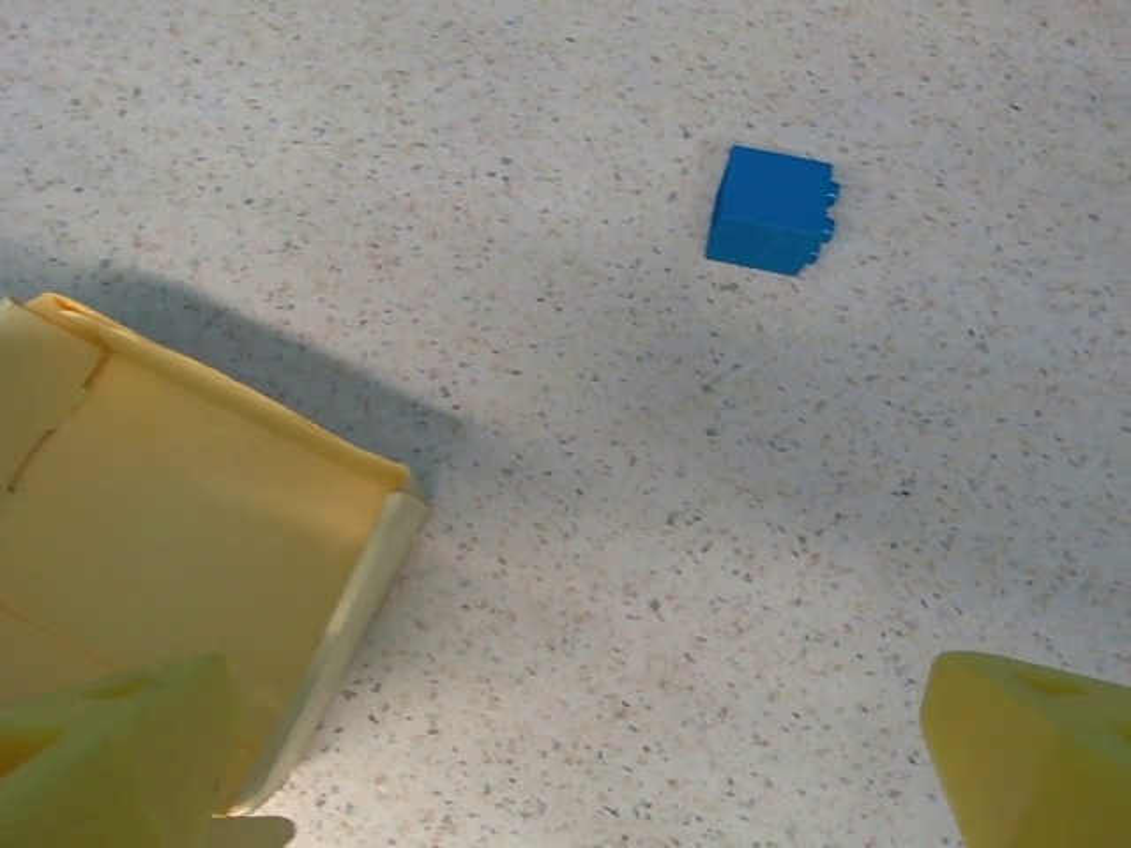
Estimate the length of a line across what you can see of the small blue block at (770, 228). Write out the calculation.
Physical span ≈ 4.3 cm
Opposite edges: (763, 269), (785, 154)
Span in the image = √((785 − 763)² + (269 − 154)²) = 117 px
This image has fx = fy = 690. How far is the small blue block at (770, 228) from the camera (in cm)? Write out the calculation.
Depth = focal length × physical span ÷ span in the image = 690 × 4.3 ÷ 117 = 25.4 cm
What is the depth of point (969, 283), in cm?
27.8
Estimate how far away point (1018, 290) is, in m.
0.277
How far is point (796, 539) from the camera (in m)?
0.251
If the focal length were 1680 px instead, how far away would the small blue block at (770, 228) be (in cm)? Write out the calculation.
Depth = focal length × physical span ÷ span in the image = 1680 × 4.3 ÷ 117 = 61.7 cm
